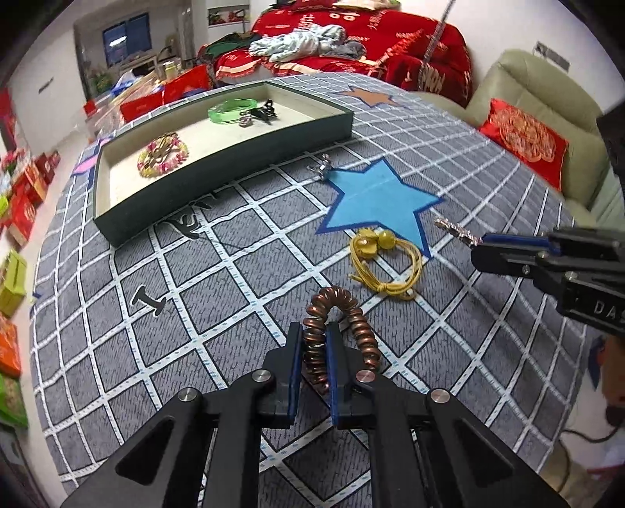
What's the depth to point x=265, y=404? Reply in plain English.
About 70 mm.

For this photo, is point x=392, y=93 or point x=328, y=299 closer to the camera? Reply in plain English.
That's point x=328, y=299.

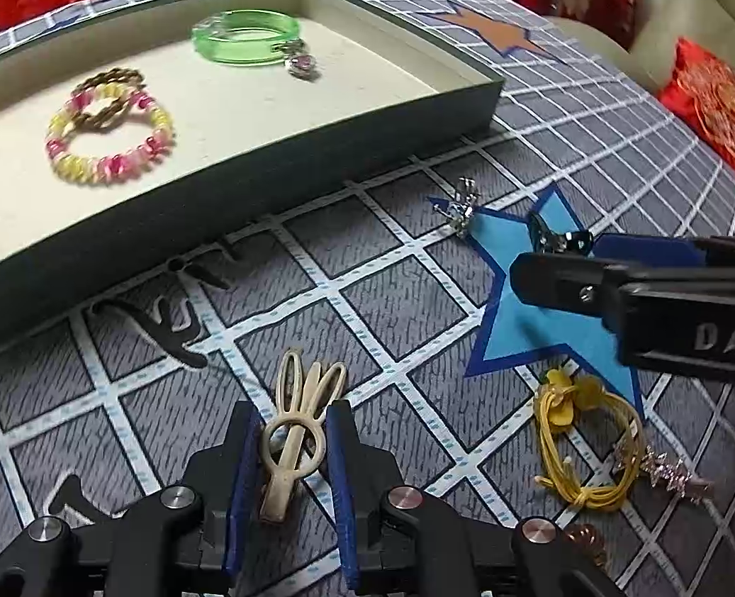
What's the depth to point x=166, y=141? Reply in plain English.
About 183 mm.

For this photo, is point x=19, y=93 or point x=666, y=296 closer to the camera? Reply in plain English.
That's point x=666, y=296.

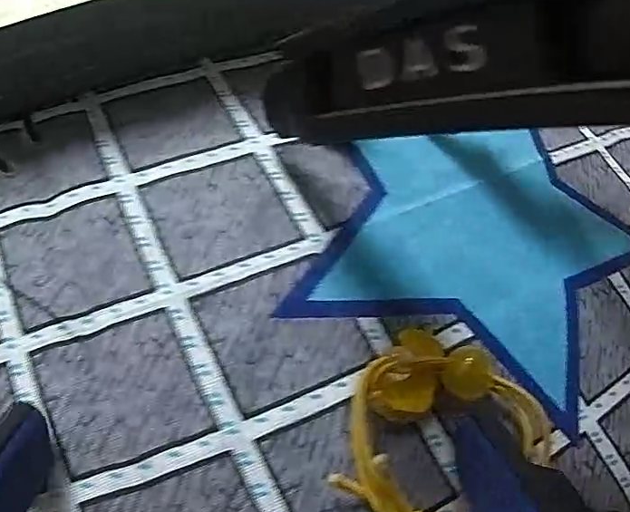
What's the depth to point x=543, y=280? Reply in plain English.
About 161 mm.

For this photo, is point x=518, y=294 or point x=140, y=424 closer to the camera? Reply in plain English.
That's point x=140, y=424.

